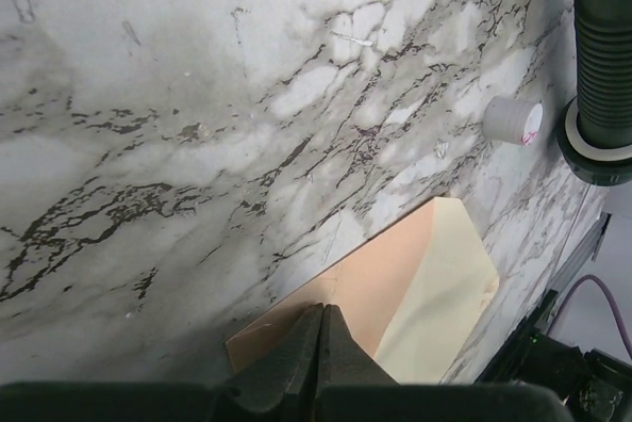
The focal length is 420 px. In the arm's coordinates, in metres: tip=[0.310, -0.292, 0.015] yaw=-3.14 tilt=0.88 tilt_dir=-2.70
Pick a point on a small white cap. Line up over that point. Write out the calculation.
Small white cap: at (515, 119)
Where the gripper would land: (313, 308)
Offset right in the image: about 0.115 m
Offset up in the image: about 0.051 m
Image right, in the arm's axes = (cos(yaw), sin(yaw)) = (cos(-3.14), sin(-3.14)) = (-1.000, -0.002)
Image up, in the arm's axes = (-sin(yaw), cos(yaw)) = (0.002, -1.000)
Move = offset right * image right + offset up * image up = 0.115 * (-1.000, -0.002) + 0.051 * (0.002, -1.000) = (-0.115, -0.051) m
New position = tip + move = (0.310, -0.292) + (-0.115, -0.051) = (0.195, -0.343) m
Distance to move = sqrt((-0.115)^2 + (-0.051)^2) = 0.126 m
Lined up before moving (within 0.02 m)? 0.126 >= 0.02, so no
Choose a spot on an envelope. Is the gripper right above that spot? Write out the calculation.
Envelope: at (369, 282)
Where the gripper would land: (313, 308)
Offset right in the image: about 0.032 m
Offset up in the image: about -0.005 m (measured in the arm's xy plane; from this camera angle, the point appears above the landing spot)
Image right, in the arm's axes = (cos(yaw), sin(yaw)) = (cos(-3.14), sin(-3.14)) = (-1.000, -0.002)
Image up, in the arm's axes = (-sin(yaw), cos(yaw)) = (0.002, -1.000)
Move = offset right * image right + offset up * image up = 0.032 * (-1.000, -0.002) + (-0.005) * (0.002, -1.000) = (-0.032, 0.005) m
New position = tip + move = (0.310, -0.292) + (-0.032, 0.005) = (0.278, -0.287) m
Distance to move = sqrt((-0.032)^2 + 0.005^2) = 0.032 m
Lined up (within 0.02 m)? 0.032 >= 0.02, so no
